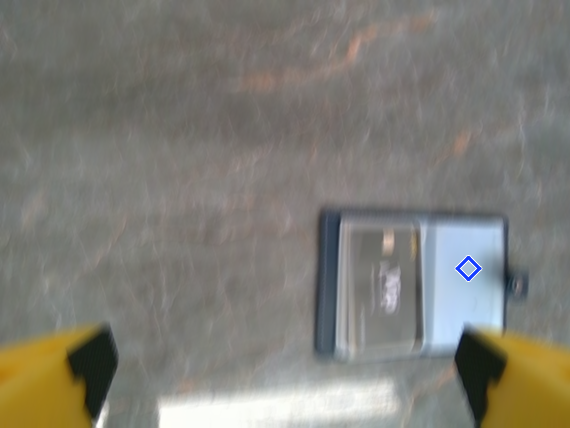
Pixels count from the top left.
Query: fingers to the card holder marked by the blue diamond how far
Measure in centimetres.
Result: around 22.1 cm
